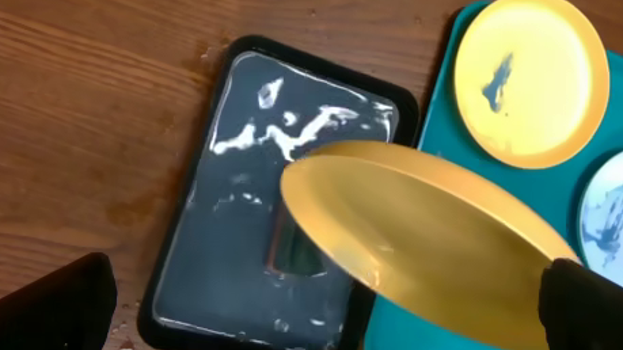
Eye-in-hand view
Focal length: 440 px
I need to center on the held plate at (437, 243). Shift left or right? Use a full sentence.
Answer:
From the hand's current position, the held plate at (437, 243) is to the right.
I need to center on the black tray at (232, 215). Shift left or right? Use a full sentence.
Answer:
From the hand's current position, the black tray at (232, 215) is to the left.
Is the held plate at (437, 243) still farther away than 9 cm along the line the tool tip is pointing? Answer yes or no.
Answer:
yes
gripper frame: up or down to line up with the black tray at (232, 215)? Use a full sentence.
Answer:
To aim directly at the black tray at (232, 215), the end effector must shift, in its own frame, down.
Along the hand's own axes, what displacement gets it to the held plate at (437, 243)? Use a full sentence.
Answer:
The hand-frame displacement from the fingertips to the held plate at (437, 243) is 6.7 cm to the right, 11.2 cm down and 13.7 cm forward.
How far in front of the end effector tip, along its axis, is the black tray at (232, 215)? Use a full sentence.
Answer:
The forward distance from the fingertips along the gripper's axis to the black tray at (232, 215) is 25.1 cm.
